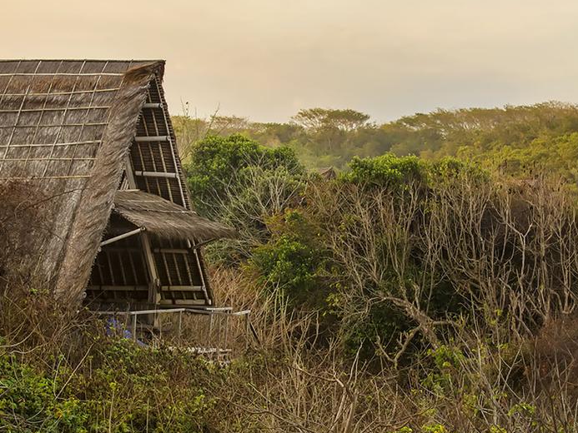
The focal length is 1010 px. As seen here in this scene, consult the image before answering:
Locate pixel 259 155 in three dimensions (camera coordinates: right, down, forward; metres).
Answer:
(-0.87, -1.82, 29.89)

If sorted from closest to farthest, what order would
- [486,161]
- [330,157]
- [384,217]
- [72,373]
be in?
[72,373] < [384,217] < [486,161] < [330,157]

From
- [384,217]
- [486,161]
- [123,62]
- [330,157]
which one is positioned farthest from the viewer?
[330,157]

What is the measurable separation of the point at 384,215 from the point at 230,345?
205 inches

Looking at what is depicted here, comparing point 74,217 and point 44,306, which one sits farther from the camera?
point 74,217

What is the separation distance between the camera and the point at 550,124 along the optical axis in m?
40.0

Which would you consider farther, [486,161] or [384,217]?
[486,161]

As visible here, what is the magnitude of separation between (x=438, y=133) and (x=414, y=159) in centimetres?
2952

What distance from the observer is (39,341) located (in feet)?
35.4

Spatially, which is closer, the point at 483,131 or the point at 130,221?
the point at 130,221

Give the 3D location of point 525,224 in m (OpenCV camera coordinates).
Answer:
(4.59, 0.15, 19.53)

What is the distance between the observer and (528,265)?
1888cm

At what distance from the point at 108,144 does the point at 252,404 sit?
20.1 feet

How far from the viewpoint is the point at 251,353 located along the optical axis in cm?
1416

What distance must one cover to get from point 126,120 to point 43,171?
1.43 m

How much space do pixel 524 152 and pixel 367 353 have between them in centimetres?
1975

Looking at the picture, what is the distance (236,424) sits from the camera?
393 inches

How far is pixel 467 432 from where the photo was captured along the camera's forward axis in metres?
5.70

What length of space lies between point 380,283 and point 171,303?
4.50 m

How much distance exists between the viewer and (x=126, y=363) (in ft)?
37.6

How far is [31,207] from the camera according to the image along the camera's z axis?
1367 centimetres

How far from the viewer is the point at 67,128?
50.7 feet

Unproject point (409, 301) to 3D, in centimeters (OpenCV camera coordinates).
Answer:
(230, 161, 1915)
